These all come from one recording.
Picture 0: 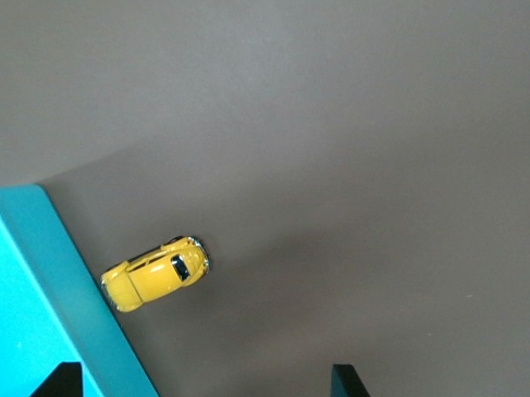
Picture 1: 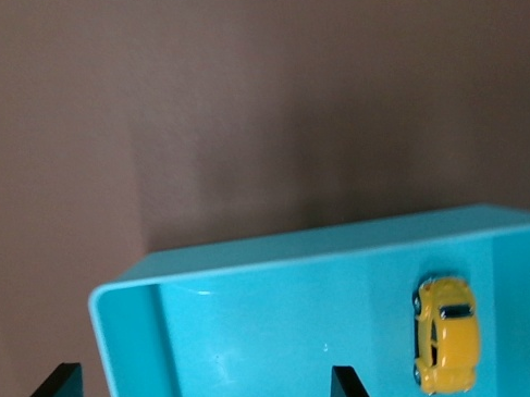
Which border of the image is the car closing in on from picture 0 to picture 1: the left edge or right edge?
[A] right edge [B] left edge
[A]

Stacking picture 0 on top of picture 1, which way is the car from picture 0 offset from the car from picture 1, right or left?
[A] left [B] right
[A]

